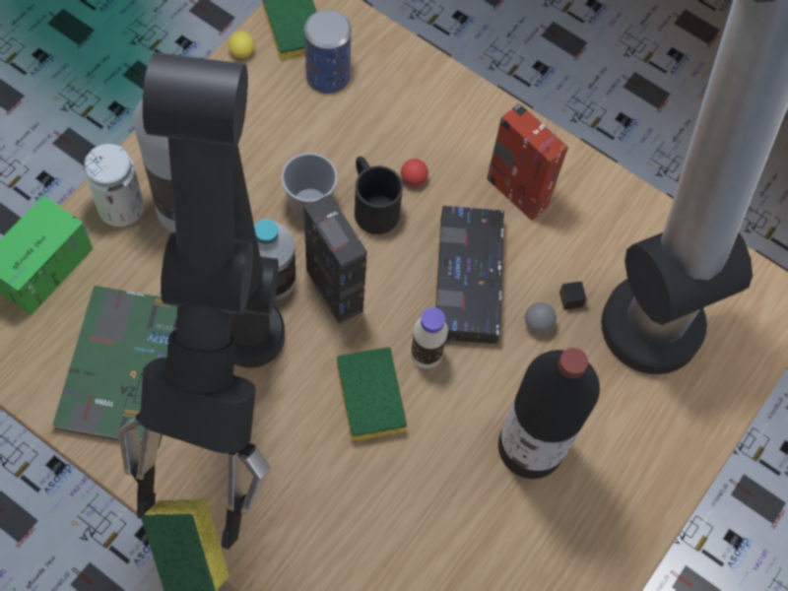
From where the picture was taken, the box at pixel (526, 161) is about 165 cm away.
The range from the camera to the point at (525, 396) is 140 cm.
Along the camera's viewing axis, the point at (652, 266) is 147 cm out.
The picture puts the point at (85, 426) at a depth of 158 cm.
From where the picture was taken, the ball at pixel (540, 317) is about 165 cm away.
